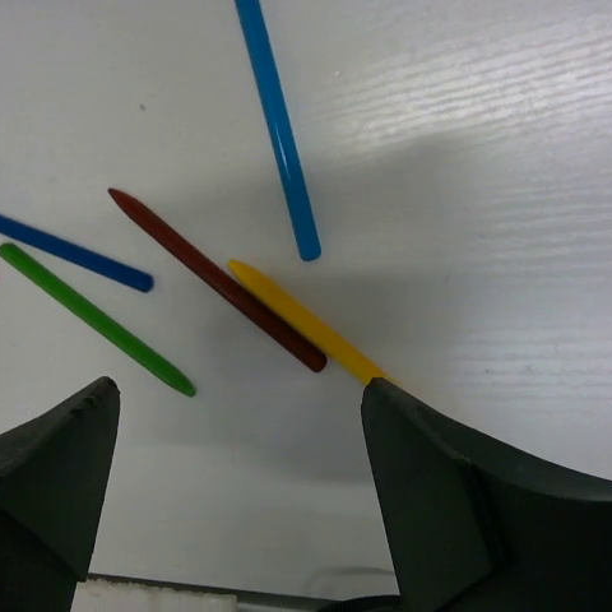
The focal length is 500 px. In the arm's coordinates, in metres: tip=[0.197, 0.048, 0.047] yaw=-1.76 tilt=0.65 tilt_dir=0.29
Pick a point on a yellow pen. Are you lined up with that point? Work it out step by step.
Yellow pen: pixel (255, 281)
Where the gripper would land, going straight down: (289, 328)
Offset right in the picture ≈ -0.015 m
Offset up in the picture ≈ 0.018 m
Picture right, in the arm's axes = (cos(yaw), sin(yaw)) = (cos(-1.76), sin(-1.76)) = (-0.188, -0.982)
Picture up, in the arm's axes = (-sin(yaw), cos(yaw)) = (0.982, -0.188)
Move = offset right × picture right + offset up × picture up = -0.015 × (-0.188, -0.982) + 0.018 × (0.982, -0.188) = (0.020, 0.011) m
Target = tip + move = (0.197, 0.048) + (0.020, 0.011) = (0.217, 0.059) m
Length of the move = √(0.020² + 0.011²) = 0.023 m
Lined up (within 0.02 m)? 0.023 ≥ 0.02, so no
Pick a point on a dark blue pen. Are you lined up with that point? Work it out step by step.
Dark blue pen: pixel (5, 226)
Where the gripper would land, going straight down: (289, 328)
Offset right in the picture ≈ -0.136 m
Offset up in the picture ≈ 0.037 m
Picture right, in the arm's axes = (cos(yaw), sin(yaw)) = (cos(-1.76), sin(-1.76)) = (-0.188, -0.982)
Picture up, in the arm's axes = (-sin(yaw), cos(yaw)) = (0.982, -0.188)
Move = offset right × picture right + offset up × picture up = -0.136 × (-0.188, -0.982) + 0.037 × (0.982, -0.188) = (0.062, 0.127) m
Target = tip + move = (0.197, 0.048) + (0.062, 0.127) = (0.259, 0.175) m
Length of the move = √(0.062² + 0.127²) = 0.141 m
Lined up (within 0.02 m)? 0.141 ≥ 0.02, so no
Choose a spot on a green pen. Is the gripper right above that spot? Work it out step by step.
Green pen: pixel (8, 251)
Where the gripper would land, going straight down: (289, 328)
Offset right in the picture ≈ -0.135 m
Offset up in the picture ≈ 0.025 m
Picture right, in the arm's axes = (cos(yaw), sin(yaw)) = (cos(-1.76), sin(-1.76)) = (-0.188, -0.982)
Picture up, in the arm's axes = (-sin(yaw), cos(yaw)) = (0.982, -0.188)
Move = offset right × picture right + offset up × picture up = -0.135 × (-0.188, -0.982) + 0.025 × (0.982, -0.188) = (0.050, 0.128) m
Target = tip + move = (0.197, 0.048) + (0.050, 0.128) = (0.247, 0.176) m
Length of the move = √(0.050² + 0.128²) = 0.137 m
Lined up (within 0.02 m)? 0.137 ≥ 0.02, so no
